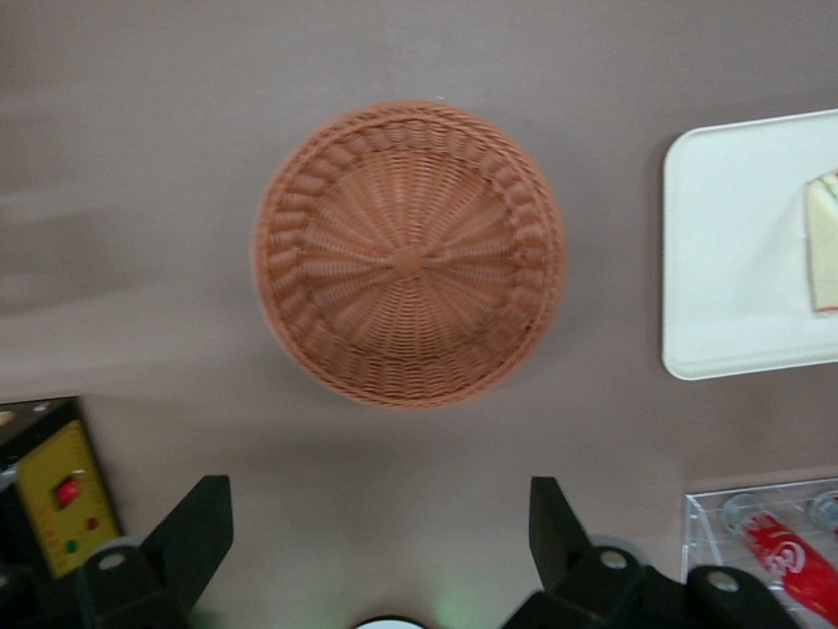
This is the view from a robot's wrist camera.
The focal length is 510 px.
Does a 10 centimeters opening suffice to grasp the reddish-brown wicker basket across its width?
Nope.

Depth estimate for the reddish-brown wicker basket, please. In cm, please.
51.4

Estimate the distance from the camera to the tray located at [740, 315]. In cm, please.
54.7

What's the as-the-crow-flies distance from the reddish-brown wicker basket located at [409, 241] to the tray located at [740, 315]? In cm, please.
36.7

